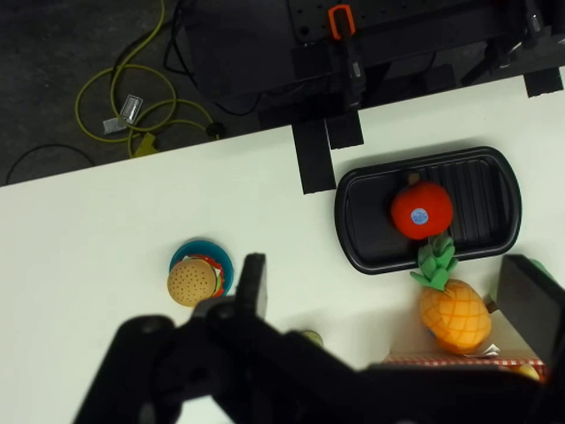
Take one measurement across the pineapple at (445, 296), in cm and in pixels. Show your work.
Real span: about 14.7 cm
Edge pixels: (421, 248), (473, 351)
Span in pixels = sqrt((473 - 421)^2 + (351 - 248)^2) = 115 px
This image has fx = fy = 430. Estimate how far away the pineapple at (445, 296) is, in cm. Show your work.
Distance from the camera = focal length * real span / span in pixels = 430 * 14.7 / 115 = 55.0 cm
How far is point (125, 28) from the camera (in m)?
1.484
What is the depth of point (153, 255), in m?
0.662
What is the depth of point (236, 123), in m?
1.476
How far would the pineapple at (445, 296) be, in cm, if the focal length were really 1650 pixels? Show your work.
Distance from the camera = focal length * real span / span in pixels = 1650 * 14.7 / 115 = 210.9 cm
